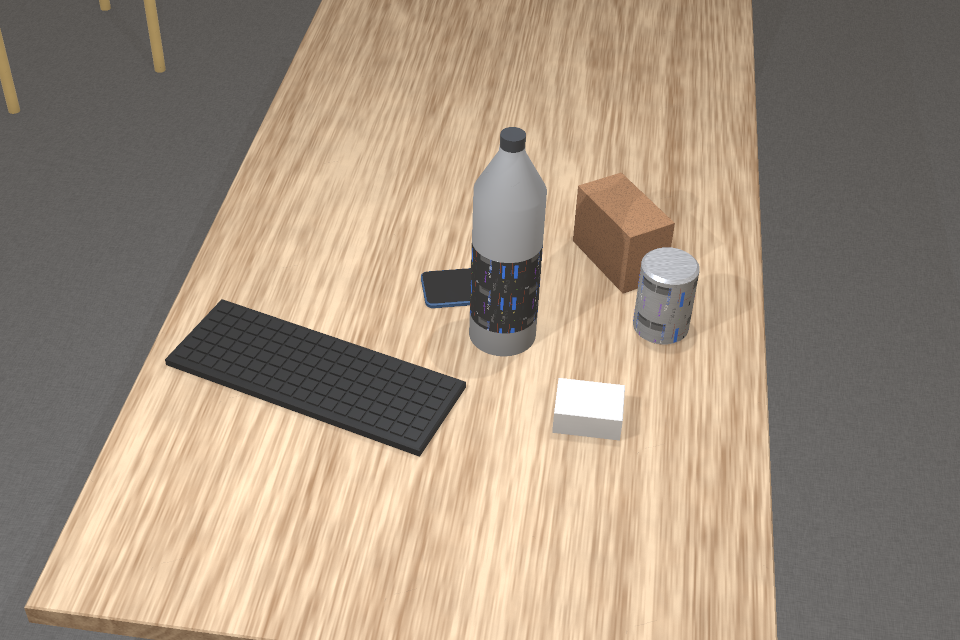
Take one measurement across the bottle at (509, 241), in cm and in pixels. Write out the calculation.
Real size ≈ 8.5 cm
Edges: (472, 240), (542, 242)
Apparent size = √((542 - 472)² + (242 - 240)²) = 70 px
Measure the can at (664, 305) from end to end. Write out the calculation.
Real size ≈ 12.5 cm
Edges: (659, 343), (673, 248)
Apparent size = √((673 - 659)² + (343 - 248)²) = 96 px
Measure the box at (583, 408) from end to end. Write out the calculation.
Real size ≈ 8.1 cm
Edges: (555, 405), (622, 412)
Apparent size = √((622 - 555)² + (412 - 405)²) = 67 px
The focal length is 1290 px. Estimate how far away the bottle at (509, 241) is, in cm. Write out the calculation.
Depth = focal length × real size / apparent size = 1290 × 8.5 / 70 = 156.6 cm
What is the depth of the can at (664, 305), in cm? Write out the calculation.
Depth = focal length × real size / apparent size = 1290 × 12.5 / 96 = 168.0 cm
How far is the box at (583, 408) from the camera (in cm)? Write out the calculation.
Depth = focal length × real size / apparent size = 1290 × 8.1 / 67 = 156.0 cm
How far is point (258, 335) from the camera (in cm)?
165.4
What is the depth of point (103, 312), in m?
2.61
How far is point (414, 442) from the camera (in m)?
1.52
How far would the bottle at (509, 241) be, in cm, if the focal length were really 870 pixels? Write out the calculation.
Depth = focal length × real size / apparent size = 870 × 8.5 / 70 = 105.6 cm
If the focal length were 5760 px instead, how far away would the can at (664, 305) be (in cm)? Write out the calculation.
Depth = focal length × real size / apparent size = 5760 × 12.5 / 96 = 750.0 cm
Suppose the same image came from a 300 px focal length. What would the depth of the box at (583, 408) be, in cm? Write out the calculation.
Depth = focal length × real size / apparent size = 300 × 8.1 / 67 = 36.3 cm
